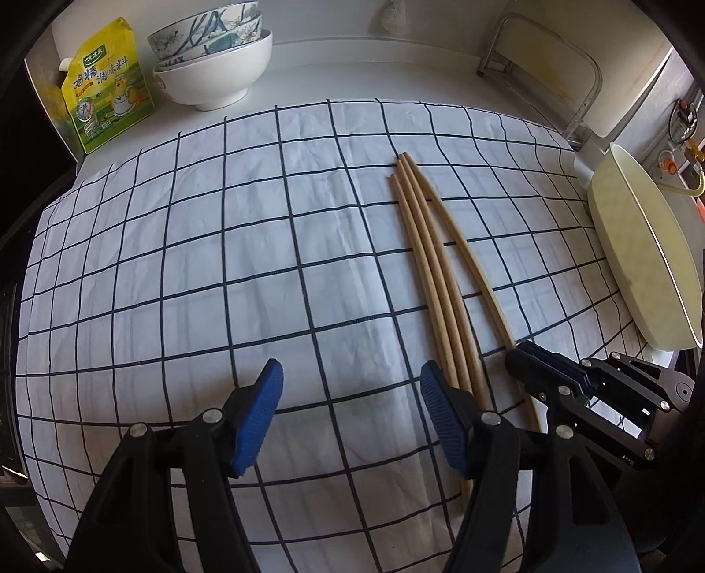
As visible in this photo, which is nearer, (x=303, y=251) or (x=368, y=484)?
(x=368, y=484)

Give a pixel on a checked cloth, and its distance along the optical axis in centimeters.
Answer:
(176, 265), 15.1 centimeters

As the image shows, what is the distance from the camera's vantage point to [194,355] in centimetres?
13.2

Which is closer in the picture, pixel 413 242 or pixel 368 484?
pixel 368 484

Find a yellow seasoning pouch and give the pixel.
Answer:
(106, 106)

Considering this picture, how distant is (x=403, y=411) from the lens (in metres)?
0.133

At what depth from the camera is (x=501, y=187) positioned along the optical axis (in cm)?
20.5

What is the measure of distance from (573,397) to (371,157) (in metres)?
0.213

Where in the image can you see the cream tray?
(639, 247)

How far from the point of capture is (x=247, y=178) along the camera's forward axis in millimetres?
179

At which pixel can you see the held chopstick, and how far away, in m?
(467, 260), 0.170 m

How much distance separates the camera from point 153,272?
148 mm

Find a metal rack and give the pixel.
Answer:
(596,82)

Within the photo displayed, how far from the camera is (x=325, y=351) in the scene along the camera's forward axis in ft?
0.463

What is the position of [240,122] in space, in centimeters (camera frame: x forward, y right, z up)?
(18.7, -9.8, 15.2)

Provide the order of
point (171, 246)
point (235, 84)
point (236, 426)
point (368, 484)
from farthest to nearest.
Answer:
point (235, 84) > point (171, 246) > point (368, 484) > point (236, 426)

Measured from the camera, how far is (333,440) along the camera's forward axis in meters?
0.124

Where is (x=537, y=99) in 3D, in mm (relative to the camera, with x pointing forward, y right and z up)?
(292, 326, 344)

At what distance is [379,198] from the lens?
7.20 inches

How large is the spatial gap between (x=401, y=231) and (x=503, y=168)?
0.152m

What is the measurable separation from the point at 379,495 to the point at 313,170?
21.8 centimetres

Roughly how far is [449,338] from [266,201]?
0.149 meters
